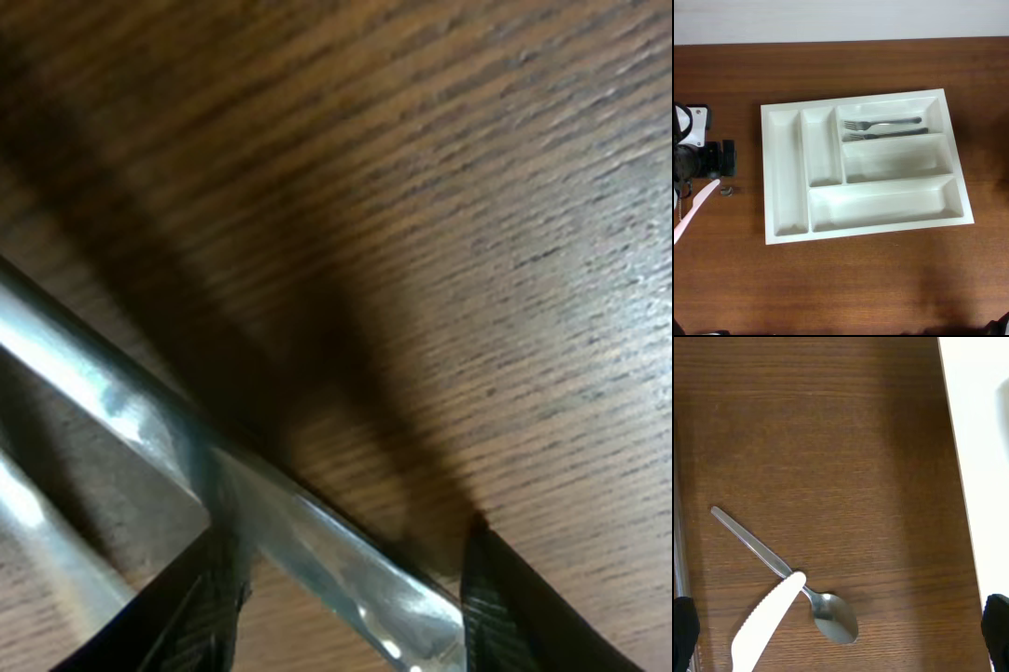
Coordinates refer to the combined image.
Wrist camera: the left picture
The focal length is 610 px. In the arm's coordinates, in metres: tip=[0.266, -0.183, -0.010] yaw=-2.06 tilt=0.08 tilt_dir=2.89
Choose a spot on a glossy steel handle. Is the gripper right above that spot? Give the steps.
Glossy steel handle: at (90, 374)
Going straight down, the gripper lands at: (343, 553)
Offset right in the image ≈ -0.033 m
Offset up in the image ≈ 0.034 m
Image right, in the arm's axes = (cos(yaw), sin(yaw)) = (cos(-2.06), sin(-2.06)) = (-0.470, -0.883)
Image up, in the arm's axes = (-sin(yaw), cos(yaw)) = (0.883, -0.470)
Move = offset right × image right + offset up × image up = -0.033 × (-0.470, -0.883) + 0.034 × (0.883, -0.470) = (0.046, 0.013) m
New position = tip + move = (0.266, -0.183) + (0.046, 0.013) = (0.312, -0.170) m
Length of the move = √(0.046² + 0.013²) = 0.048 m
Lined up (within 0.02 m)? 0.048 ≥ 0.02, so no
